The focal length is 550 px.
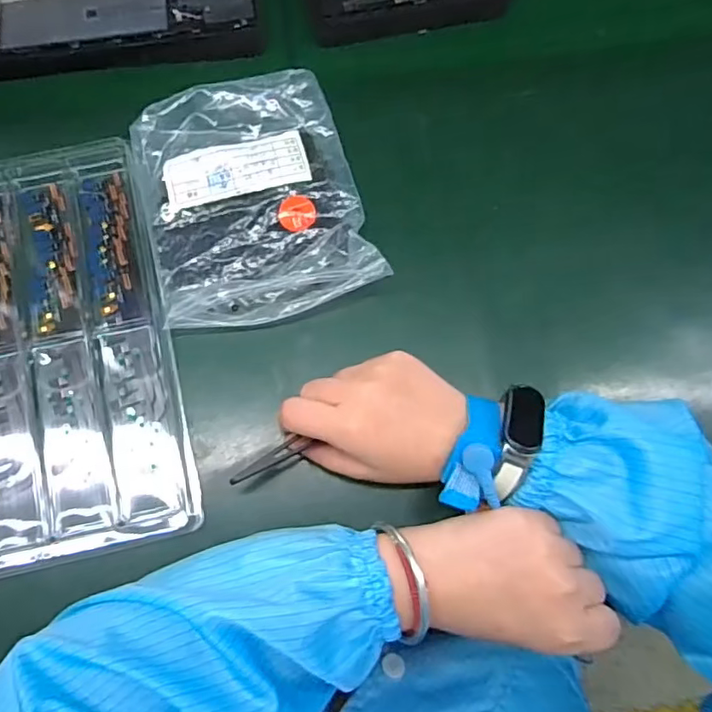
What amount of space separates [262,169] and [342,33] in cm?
13.6

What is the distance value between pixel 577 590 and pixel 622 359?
0.160 m

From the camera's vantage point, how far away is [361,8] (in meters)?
0.420

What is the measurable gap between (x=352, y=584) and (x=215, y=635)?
0.071 m

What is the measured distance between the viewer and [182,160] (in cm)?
37.1

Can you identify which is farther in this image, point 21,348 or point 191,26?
point 191,26

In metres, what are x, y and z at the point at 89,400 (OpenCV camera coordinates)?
(-0.170, 0.028, 0.332)

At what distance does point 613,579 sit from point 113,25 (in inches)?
19.38

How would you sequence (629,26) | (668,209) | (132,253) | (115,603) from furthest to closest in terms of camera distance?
(629,26) > (668,209) > (132,253) > (115,603)

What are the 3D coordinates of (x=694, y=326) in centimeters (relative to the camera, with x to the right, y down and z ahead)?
(21.9, -1.9, 39.7)

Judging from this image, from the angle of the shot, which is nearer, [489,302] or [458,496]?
[458,496]

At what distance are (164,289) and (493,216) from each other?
22.9cm

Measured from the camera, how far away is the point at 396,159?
40.0 centimetres

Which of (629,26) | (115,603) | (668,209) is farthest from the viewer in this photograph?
(629,26)

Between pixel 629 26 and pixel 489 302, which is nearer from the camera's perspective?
pixel 489 302

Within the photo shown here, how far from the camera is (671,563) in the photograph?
0.296 m

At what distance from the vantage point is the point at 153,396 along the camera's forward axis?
0.338 m

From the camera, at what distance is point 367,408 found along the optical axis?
0.302 metres

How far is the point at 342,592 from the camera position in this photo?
274 mm

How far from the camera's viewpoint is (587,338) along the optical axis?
0.386 meters

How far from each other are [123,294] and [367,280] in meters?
0.164

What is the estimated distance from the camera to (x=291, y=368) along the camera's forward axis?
1.160 feet

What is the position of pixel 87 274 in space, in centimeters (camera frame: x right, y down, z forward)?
(-18.3, -5.5, 35.6)
